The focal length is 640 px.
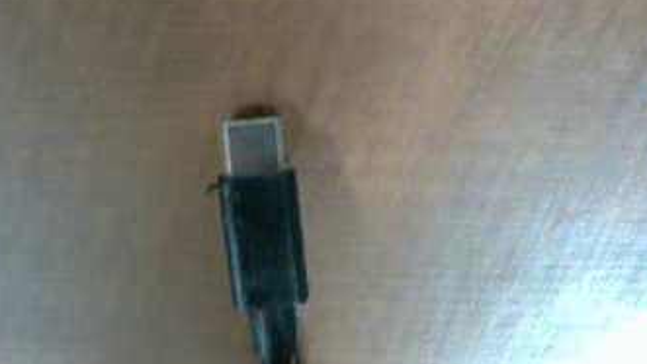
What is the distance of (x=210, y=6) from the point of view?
86mm

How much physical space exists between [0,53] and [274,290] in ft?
0.169

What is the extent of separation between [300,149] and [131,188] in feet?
0.085

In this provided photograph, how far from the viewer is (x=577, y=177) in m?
0.094

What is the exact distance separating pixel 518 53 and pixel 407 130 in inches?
0.72

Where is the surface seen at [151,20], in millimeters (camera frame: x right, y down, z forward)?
(-24, -22, 87)

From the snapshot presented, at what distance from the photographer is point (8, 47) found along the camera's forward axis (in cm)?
8.7

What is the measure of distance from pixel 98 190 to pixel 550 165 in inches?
2.63

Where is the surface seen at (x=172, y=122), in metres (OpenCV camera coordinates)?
(-0.022, -0.009, 0.091)

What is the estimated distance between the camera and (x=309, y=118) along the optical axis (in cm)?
9.1

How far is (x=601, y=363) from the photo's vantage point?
0.104 metres

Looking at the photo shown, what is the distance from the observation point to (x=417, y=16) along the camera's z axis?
3.43 inches

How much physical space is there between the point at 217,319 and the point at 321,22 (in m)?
0.049

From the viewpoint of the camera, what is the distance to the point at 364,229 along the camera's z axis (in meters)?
0.096

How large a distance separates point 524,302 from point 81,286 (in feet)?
0.229

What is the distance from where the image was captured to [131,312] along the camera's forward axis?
0.329 feet

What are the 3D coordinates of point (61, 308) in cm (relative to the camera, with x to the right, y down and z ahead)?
(-4.2, 2.0, 10.0)

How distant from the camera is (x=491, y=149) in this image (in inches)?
3.65
